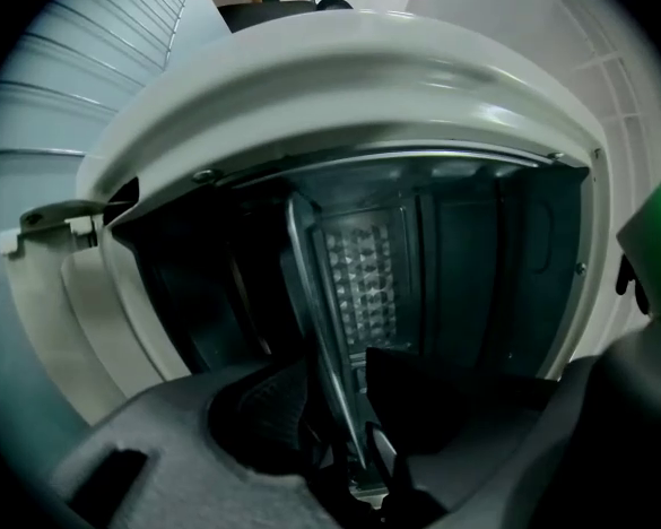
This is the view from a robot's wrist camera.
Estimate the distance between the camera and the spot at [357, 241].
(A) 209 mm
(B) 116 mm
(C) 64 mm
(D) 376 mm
(A) 209 mm
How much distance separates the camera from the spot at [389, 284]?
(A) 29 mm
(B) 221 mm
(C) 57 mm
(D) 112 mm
(B) 221 mm
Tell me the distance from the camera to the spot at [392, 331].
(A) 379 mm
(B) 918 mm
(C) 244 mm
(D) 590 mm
(C) 244 mm
